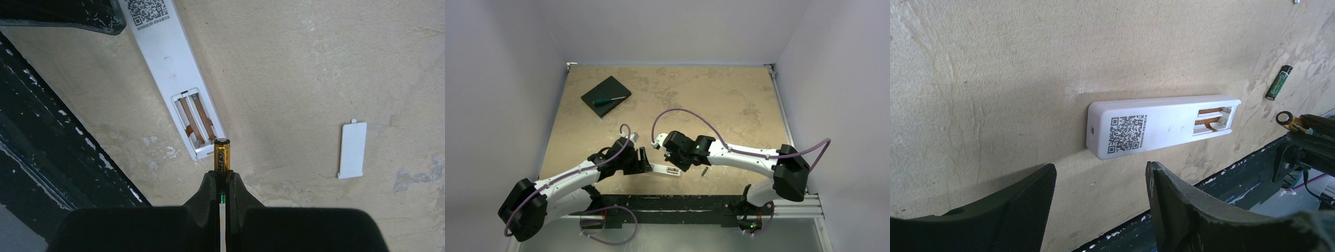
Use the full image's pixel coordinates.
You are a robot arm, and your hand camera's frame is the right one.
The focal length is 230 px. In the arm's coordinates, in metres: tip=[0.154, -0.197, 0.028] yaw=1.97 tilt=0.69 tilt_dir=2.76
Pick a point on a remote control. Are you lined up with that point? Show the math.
Remote control: pixel (1162, 125)
Going straight down, the gripper lands at: (1102, 163)
Gap right in the picture ≈ 0.049 m
Gap up in the picture ≈ 0.018 m
Picture right, in the arm's axes = (cos(yaw), sin(yaw)) = (cos(1.97), sin(1.97)) = (-0.389, 0.921)
Picture up, in the arm's axes = (-sin(yaw), cos(yaw)) = (-0.921, -0.389)
Move = gap right · picture right + gap up · picture up = 0.049 · (-0.389, 0.921) + 0.018 · (-0.921, -0.389) = (-0.036, 0.038) m
New position = tip + move = (0.154, -0.197) + (-0.036, 0.038) = (0.118, -0.159) m
Distance to move = √((-0.036)² + 0.038²) = 0.052 m
Lined up (within 0.02 m)? 0.052 ≥ 0.02, so no
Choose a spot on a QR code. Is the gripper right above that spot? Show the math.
QR code: pixel (1127, 133)
Going straight down, the gripper lands at: (1102, 163)
Gap right in the picture ≈ 0.019 m
Gap up in the picture ≈ 0.018 m
Picture right, in the arm's axes = (cos(yaw), sin(yaw)) = (cos(1.97), sin(1.97)) = (-0.389, 0.921)
Picture up, in the arm's axes = (-sin(yaw), cos(yaw)) = (-0.921, -0.389)
Move = gap right · picture right + gap up · picture up = 0.019 · (-0.389, 0.921) + 0.018 · (-0.921, -0.389) = (-0.024, 0.010) m
New position = tip + move = (0.154, -0.197) + (-0.024, 0.010) = (0.130, -0.187) m
Distance to move = √((-0.024)² + 0.010²) = 0.026 m
Lined up (within 0.02 m)? 0.026 ≥ 0.02, so no
